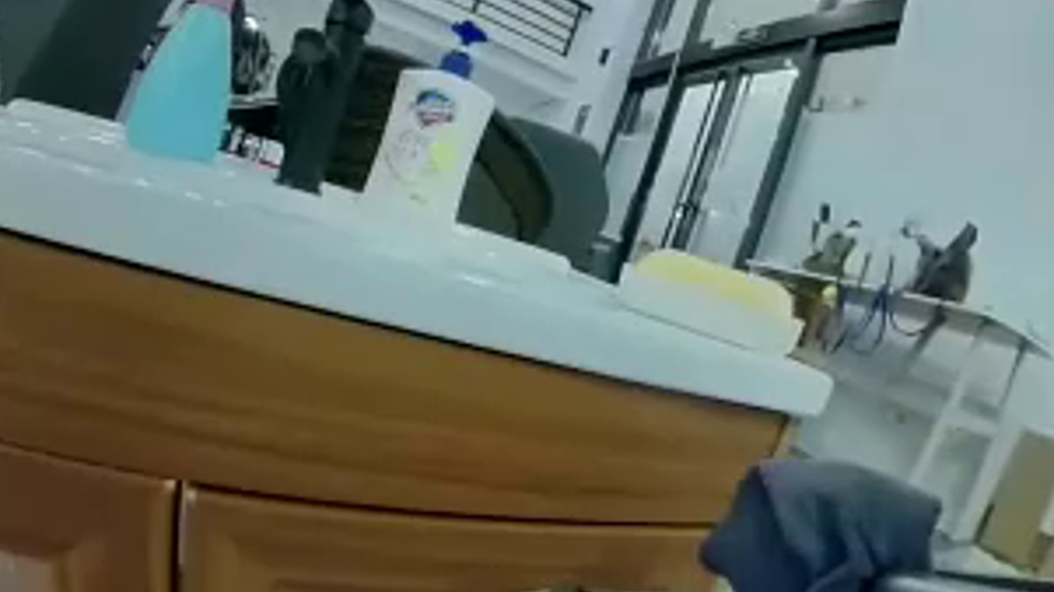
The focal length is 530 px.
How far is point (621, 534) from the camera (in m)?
0.250
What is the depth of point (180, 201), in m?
0.137
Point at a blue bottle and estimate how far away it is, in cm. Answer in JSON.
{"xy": [176, 117], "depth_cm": 35.4}
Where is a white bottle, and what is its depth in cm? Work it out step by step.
Position in the image: (432, 131)
Edge pixels: (391, 116), (478, 143)
Size in pixels = √((478 - 391)² + (143 - 116)²) = 91 px
True size ≈ 8.4 cm
Depth = focal length · true size / size in pixels = 530 · 8.4 / 91 = 48.9 cm
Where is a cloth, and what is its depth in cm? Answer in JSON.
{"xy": [807, 537], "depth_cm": 16.8}
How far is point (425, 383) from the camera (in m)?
0.189
